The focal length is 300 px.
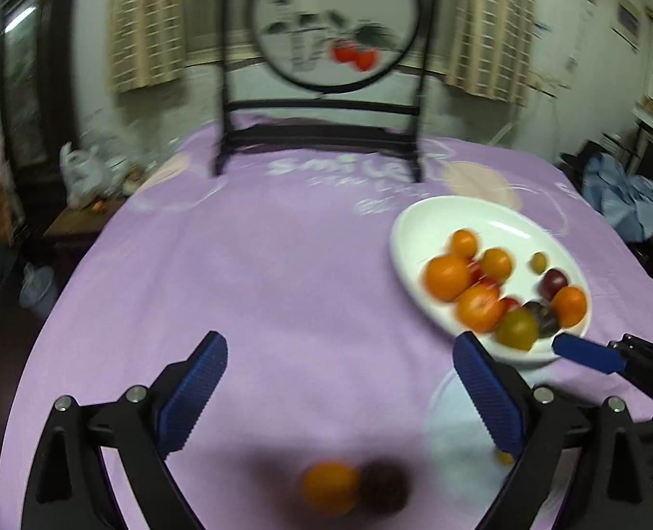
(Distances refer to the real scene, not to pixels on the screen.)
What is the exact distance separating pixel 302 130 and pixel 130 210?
317 millimetres

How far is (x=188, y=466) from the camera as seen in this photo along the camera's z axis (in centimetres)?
15.8

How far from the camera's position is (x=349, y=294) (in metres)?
0.285

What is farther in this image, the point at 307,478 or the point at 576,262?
the point at 576,262

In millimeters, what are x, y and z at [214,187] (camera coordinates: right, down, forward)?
(-170, -115, 412)

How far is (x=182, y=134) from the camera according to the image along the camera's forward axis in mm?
1036

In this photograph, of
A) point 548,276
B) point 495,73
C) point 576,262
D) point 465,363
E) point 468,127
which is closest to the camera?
point 465,363

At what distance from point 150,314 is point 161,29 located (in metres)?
1.043

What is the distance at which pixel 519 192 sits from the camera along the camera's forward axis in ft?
1.470

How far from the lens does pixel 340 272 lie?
12.00 inches

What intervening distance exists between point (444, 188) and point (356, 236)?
213mm

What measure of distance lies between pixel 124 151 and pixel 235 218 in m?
1.124

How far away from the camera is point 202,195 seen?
1.289ft

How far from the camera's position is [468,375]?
0.098 metres

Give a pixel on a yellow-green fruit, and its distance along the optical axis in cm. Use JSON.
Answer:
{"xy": [517, 328], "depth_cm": 20.5}

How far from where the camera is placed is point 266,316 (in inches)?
10.22

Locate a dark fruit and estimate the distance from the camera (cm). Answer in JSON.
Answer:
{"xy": [384, 486], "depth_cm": 16.0}

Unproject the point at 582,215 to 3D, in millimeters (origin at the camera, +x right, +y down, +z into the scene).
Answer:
(506, -91, 417)

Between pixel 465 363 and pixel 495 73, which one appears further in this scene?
pixel 495 73

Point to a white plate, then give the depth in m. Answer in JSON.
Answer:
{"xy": [454, 219], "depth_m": 0.366}

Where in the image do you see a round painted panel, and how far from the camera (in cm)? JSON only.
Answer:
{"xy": [333, 23], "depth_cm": 34.5}

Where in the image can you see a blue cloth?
(628, 191)
